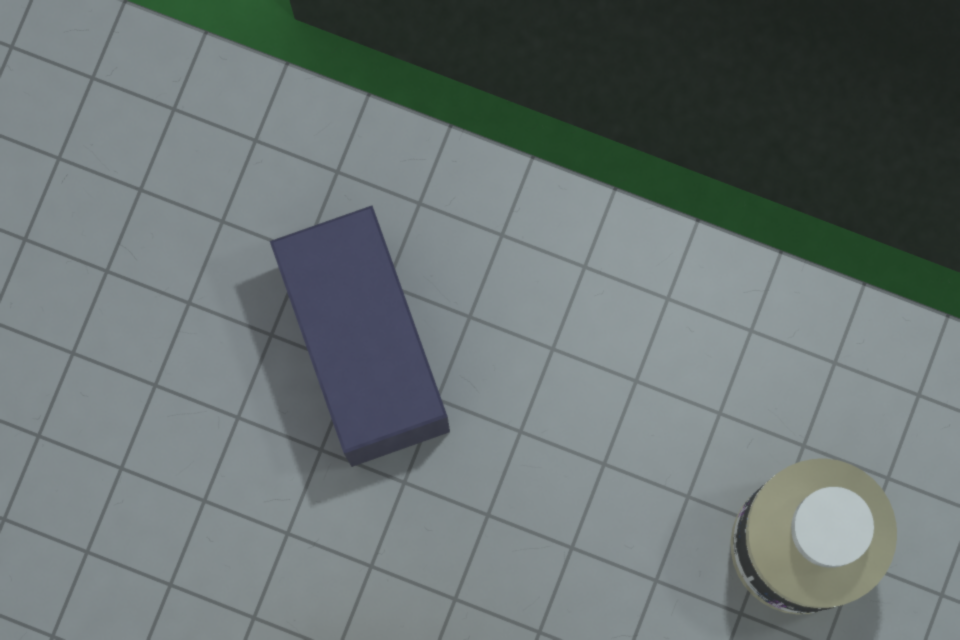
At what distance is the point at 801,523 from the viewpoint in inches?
41.19

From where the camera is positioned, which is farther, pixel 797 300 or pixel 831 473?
pixel 797 300

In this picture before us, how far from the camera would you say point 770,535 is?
1072 mm

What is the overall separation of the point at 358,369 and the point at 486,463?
3.48 inches

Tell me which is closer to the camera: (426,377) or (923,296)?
(426,377)

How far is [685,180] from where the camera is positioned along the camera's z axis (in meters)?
2.148

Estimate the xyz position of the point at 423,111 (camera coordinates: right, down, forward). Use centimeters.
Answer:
(-4.4, -16.3, 215.6)

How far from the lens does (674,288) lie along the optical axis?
1181mm

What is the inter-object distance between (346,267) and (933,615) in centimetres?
28.8

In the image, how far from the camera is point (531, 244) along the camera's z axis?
1184mm

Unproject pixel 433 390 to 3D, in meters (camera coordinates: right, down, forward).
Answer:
(-0.019, 0.028, 1.111)

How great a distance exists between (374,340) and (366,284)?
0.023m

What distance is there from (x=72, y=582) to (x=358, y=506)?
12.5cm

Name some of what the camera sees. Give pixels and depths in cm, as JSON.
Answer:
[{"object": "block", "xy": [360, 336], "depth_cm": 111.4}]

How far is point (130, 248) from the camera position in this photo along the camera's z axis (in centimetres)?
118.5

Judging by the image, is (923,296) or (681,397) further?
(923,296)

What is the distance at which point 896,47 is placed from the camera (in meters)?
1.616

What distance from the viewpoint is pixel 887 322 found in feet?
3.867
